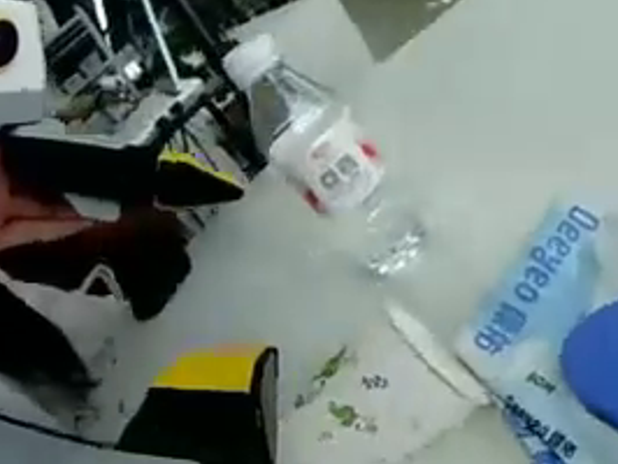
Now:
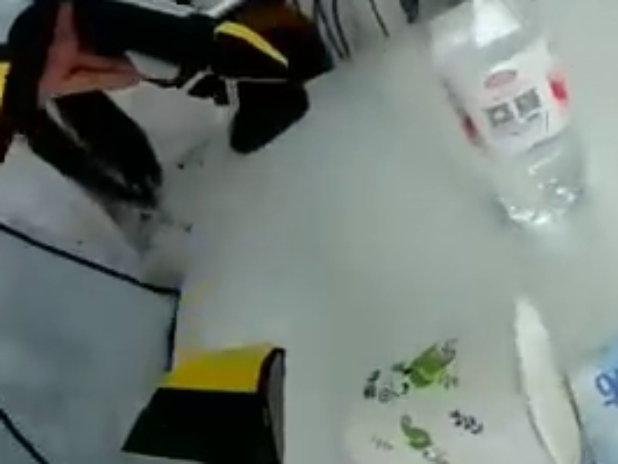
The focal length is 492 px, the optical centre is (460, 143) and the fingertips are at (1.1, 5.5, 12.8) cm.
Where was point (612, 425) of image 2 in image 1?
[503, 366]
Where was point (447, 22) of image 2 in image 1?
[276, 135]
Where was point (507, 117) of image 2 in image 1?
[335, 179]
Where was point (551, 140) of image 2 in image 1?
[376, 190]
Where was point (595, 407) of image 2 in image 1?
[484, 359]
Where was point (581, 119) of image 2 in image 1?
[409, 186]
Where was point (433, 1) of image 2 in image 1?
[265, 125]
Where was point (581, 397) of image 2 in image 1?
[469, 357]
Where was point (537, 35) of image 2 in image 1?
[342, 110]
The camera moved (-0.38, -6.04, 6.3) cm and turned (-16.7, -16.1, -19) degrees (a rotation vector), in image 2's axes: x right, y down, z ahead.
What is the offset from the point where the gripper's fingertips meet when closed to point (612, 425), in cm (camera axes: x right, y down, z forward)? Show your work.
Same point in image 1: (503, 366)
Lens distortion: too large to triangulate
Depth by eye ≈ 16.5 cm
Right of the camera ≈ 6.0 cm
Down from the camera ≈ 11.2 cm
From the fingertips = (right, down, depth) - fingertips = (6.0, 11.2, 16.5) - (1.1, 5.5, 12.8) = (4.9, 5.7, 3.7) cm
Would the fingertips close on that exact spot? no
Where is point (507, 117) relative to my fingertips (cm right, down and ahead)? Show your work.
Same point in image 1: (335, 179)
Lens distortion: small
With the camera's turn undone = (335, 179) rotated by (16.7, 16.1, 19) degrees = (492, 16)
Shift in y = 16 - 117 = -101 px
Pixels from centre = 16 - 143 = -127 px
Depth = (focal length * move down - pixels from centre * move ahead) / shift = (492 * (-6.04) - (-127) * 6.3) / (-101) = (-2971.68 - (-800.1)) / (-101) = -2171.58 / (-101) = 21.5 cm
Right of the camera = (x - centre x) * depth / focal length = (507 - 460) * 21.5 / 492 = 2.1 cm
Down from the camera = (y - centre y) * depth / focal length = (117 - 143) * 21.5 / 492 = -1.1 cm
From the fingertips = (right, down, depth) - fingertips = (2.1, -1.1, 21.5) - (1.1, 5.5, 12.8) = (1.0, -6.6, 8.7) cm
Would the fingertips close on that exact spot? no
